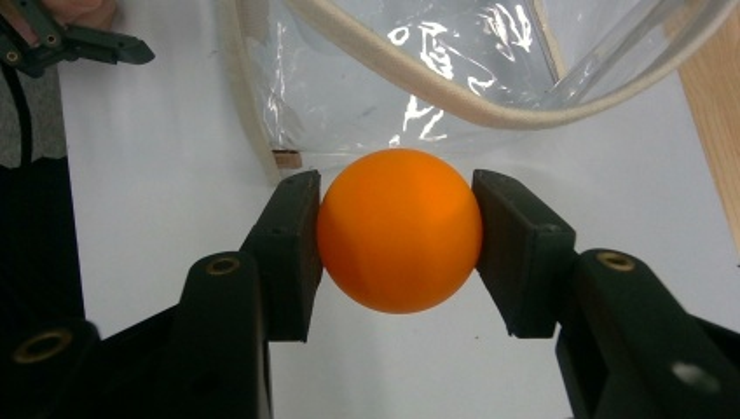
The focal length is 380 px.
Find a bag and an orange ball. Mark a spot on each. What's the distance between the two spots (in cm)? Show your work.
Bag: at (510, 84), depth ≈ 30.2 cm
Orange ball: at (398, 226), depth ≈ 8.4 cm
Gap across the image ≈ 14.8 cm
Depth gap = 30.2 - 8.4 = 21.8 cm
Straight-line distance = √(gap across the image² + depth gap²) = √(14.8² + 21.8²) = 26.3 cm
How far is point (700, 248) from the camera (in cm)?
28.3
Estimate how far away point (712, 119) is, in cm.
31.3
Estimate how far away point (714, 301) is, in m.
0.279
